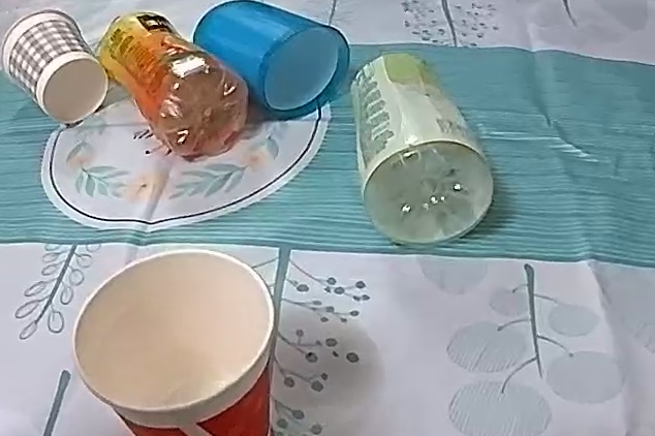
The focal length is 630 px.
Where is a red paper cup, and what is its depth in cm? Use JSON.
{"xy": [172, 343], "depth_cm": 21.2}
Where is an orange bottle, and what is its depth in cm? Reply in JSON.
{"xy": [194, 105], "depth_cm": 36.1}
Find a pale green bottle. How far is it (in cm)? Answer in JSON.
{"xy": [424, 176], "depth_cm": 29.4}
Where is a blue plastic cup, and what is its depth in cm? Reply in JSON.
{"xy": [292, 59], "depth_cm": 38.1}
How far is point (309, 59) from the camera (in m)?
0.390
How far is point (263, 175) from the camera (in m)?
0.376
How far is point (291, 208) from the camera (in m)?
0.351
